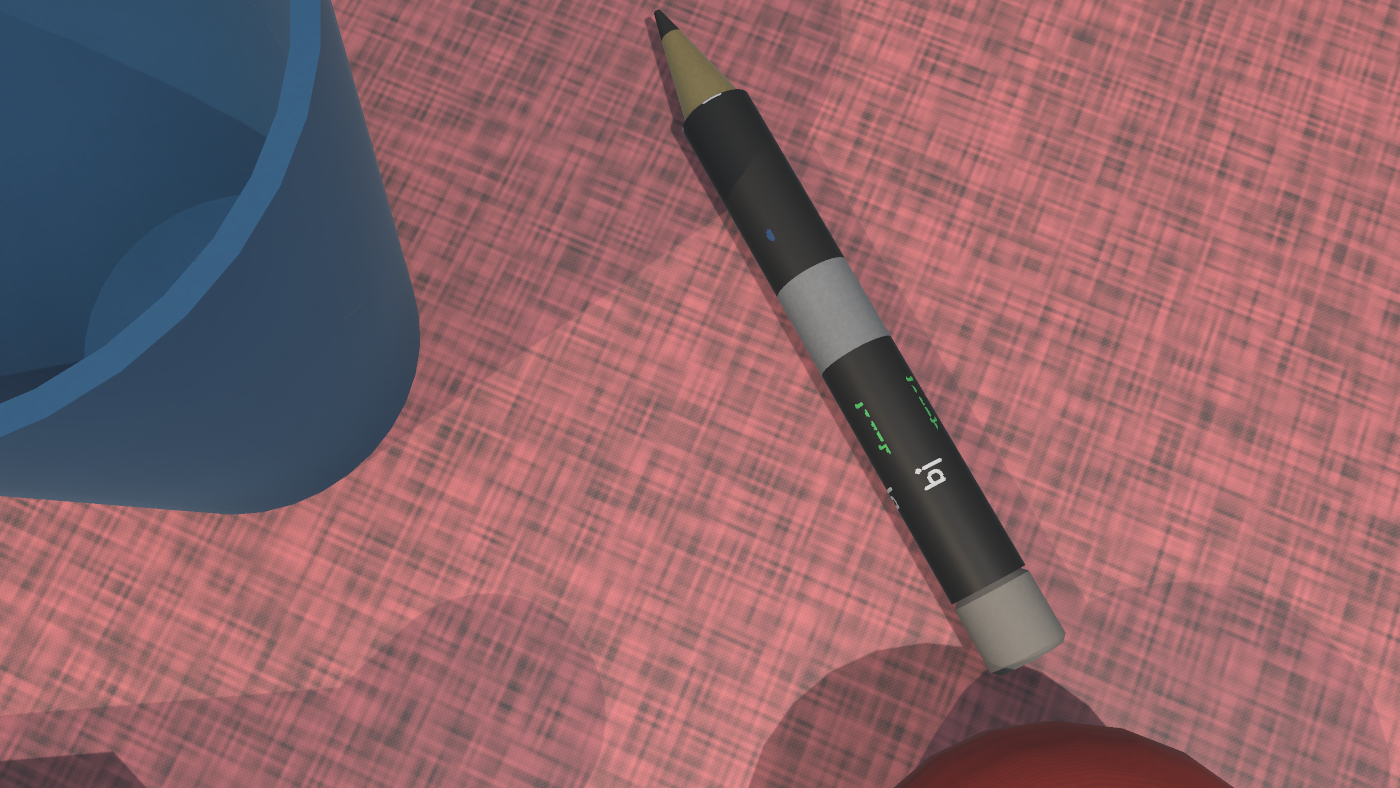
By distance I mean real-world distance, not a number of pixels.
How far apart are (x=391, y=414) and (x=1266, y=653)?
0.491 feet

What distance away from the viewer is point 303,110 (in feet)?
0.381

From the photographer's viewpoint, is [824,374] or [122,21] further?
[824,374]

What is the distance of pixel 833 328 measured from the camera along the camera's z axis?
0.655 ft

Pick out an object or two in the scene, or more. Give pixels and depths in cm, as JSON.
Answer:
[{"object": "marker", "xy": [862, 366], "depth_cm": 19.8}]

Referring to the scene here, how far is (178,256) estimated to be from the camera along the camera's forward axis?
213mm

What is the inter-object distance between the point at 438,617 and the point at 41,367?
0.247ft

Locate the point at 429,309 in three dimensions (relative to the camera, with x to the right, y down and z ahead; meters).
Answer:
(-0.048, -0.015, 0.215)

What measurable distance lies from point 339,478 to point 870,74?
0.394 feet

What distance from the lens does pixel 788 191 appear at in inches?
8.11

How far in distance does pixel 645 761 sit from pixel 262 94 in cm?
12.0

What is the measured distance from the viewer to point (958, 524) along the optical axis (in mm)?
191

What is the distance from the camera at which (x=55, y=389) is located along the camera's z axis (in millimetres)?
109

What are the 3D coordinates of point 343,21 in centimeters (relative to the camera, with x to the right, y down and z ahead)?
(-6.7, -7.0, 22.9)

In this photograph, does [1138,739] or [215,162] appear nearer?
[1138,739]

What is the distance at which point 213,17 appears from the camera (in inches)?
6.70

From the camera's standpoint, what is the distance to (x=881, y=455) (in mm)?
197

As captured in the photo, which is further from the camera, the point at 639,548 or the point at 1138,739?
the point at 639,548
